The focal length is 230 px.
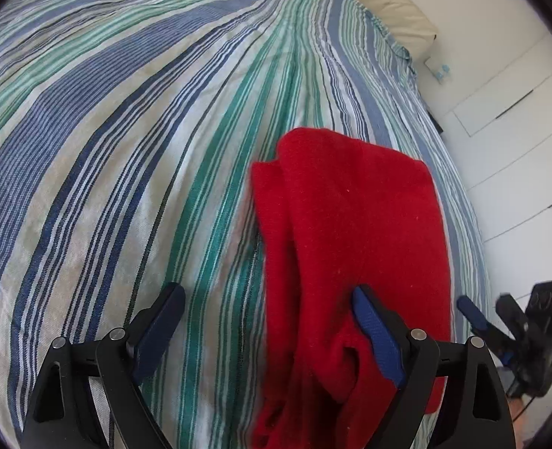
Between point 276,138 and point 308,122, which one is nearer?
point 276,138

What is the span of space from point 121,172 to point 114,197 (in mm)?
16

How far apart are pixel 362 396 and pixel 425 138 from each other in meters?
0.684

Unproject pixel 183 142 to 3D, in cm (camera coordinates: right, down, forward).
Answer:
(-5.7, -5.1, 13.0)

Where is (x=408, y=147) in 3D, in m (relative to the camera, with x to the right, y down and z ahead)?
(0.238, -0.136, 0.350)

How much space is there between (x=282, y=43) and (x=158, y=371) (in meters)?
0.423

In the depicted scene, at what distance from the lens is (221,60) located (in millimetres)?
186

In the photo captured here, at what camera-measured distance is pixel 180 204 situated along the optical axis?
11.5 centimetres

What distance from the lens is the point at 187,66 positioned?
0.160 m

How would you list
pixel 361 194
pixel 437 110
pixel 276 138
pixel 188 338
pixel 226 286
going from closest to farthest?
1. pixel 188 338
2. pixel 226 286
3. pixel 361 194
4. pixel 276 138
5. pixel 437 110

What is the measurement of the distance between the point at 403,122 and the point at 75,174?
588 millimetres

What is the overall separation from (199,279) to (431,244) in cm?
18.3

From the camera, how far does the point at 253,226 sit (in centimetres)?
13.4

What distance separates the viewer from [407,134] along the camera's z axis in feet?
1.329

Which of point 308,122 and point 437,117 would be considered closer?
point 308,122

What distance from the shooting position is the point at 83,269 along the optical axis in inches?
3.00

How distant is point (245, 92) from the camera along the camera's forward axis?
0.179m

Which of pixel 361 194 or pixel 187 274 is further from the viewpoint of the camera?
pixel 361 194

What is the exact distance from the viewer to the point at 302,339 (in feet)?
0.315

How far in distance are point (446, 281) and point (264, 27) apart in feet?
1.519

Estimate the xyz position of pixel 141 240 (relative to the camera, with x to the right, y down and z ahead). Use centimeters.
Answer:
(-6.4, 0.8, 9.7)

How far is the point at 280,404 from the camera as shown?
0.092 m

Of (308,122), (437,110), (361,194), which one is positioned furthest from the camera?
(437,110)
